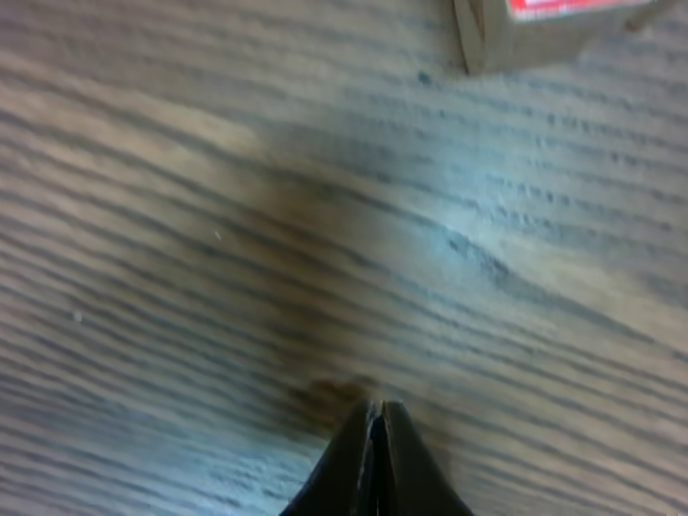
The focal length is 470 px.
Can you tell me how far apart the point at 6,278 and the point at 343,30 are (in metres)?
0.099

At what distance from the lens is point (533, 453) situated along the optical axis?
11.4 centimetres

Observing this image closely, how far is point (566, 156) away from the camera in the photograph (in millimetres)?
112

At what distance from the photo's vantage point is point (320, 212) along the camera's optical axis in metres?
0.113

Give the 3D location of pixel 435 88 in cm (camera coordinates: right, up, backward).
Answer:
(2.2, 4.1, -11.2)

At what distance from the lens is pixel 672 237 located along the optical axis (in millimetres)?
112

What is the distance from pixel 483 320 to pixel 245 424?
0.208 feet

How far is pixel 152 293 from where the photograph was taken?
0.114 meters

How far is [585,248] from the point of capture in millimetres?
112

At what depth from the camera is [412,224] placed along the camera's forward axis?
113 millimetres

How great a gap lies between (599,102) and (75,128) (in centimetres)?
12.7

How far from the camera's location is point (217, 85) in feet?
0.368

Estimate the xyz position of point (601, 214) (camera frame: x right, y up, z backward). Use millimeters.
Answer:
(65, 11, -112)

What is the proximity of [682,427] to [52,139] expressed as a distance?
0.562 feet
